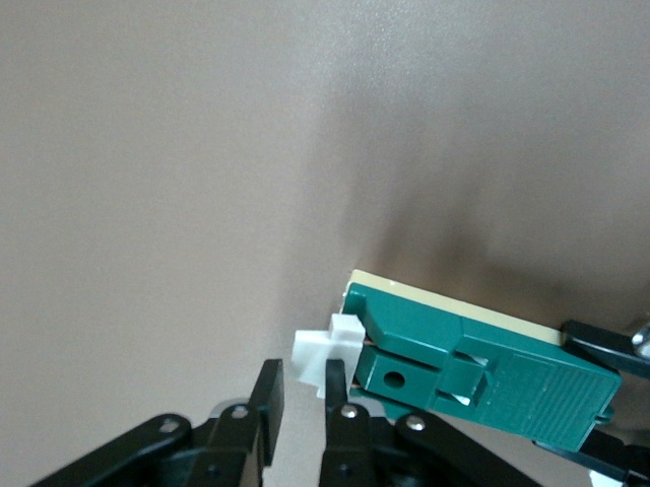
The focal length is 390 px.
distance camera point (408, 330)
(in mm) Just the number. 155
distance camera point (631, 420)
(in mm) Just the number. 190
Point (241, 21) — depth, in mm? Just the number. 171
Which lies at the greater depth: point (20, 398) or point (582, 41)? point (20, 398)
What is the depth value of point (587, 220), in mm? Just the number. 166
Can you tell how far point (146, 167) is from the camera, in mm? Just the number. 202
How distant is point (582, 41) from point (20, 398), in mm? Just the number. 392
